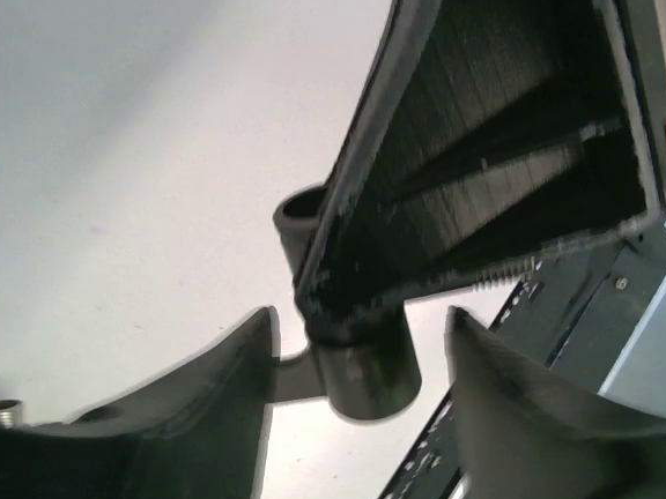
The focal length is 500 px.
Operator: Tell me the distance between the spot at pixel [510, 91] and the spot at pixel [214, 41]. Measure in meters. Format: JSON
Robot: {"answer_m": 0.247}
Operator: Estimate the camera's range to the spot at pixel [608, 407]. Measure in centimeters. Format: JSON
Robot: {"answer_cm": 7.3}
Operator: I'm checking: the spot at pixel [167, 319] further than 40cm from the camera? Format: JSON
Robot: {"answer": false}
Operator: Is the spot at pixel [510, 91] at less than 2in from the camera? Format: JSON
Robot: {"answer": false}
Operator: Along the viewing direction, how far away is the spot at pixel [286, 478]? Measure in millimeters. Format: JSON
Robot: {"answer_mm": 335}
